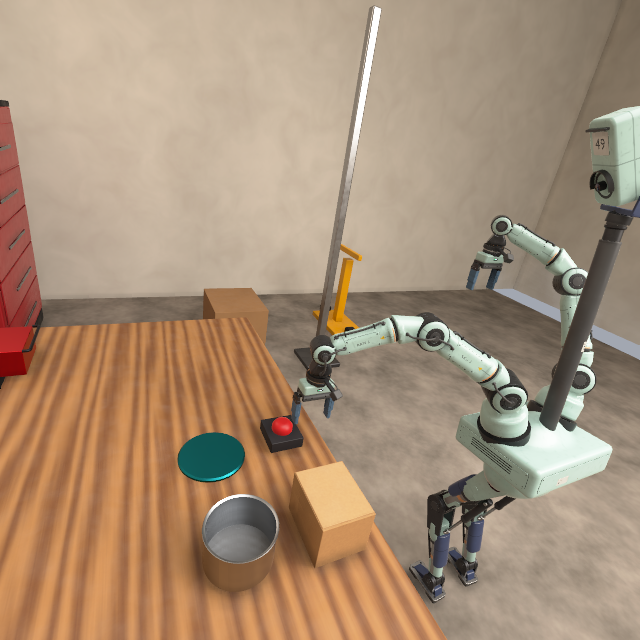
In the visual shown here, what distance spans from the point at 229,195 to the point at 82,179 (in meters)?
1.23

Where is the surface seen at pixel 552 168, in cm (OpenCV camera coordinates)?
(329.4, -214.7, 542.4)

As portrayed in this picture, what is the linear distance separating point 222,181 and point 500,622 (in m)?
3.71

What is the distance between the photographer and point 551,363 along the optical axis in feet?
12.62

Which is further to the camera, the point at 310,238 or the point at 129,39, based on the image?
the point at 310,238

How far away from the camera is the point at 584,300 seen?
1077 mm

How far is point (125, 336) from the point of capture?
157.0cm

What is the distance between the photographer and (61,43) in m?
2.79

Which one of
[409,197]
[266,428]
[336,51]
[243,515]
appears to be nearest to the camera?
[243,515]

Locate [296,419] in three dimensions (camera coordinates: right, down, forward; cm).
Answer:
(-6.7, 28.6, 109.9)

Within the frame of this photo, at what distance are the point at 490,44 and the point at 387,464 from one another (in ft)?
15.05

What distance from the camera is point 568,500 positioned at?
7.218 feet

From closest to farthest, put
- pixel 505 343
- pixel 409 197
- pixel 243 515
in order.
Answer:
1. pixel 243 515
2. pixel 505 343
3. pixel 409 197

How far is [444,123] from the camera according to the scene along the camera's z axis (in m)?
4.39

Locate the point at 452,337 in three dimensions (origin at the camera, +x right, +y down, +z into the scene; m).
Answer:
(0.363, 0.048, 1.047)

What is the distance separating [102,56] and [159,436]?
319.7 centimetres

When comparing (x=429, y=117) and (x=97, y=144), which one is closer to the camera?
(x=97, y=144)

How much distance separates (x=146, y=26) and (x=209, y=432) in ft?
10.89

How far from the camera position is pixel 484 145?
4760 mm

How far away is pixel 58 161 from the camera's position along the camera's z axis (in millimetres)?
3081

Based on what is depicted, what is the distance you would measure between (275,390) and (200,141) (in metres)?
2.92

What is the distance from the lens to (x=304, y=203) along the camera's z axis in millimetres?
4105

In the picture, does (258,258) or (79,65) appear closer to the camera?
(79,65)
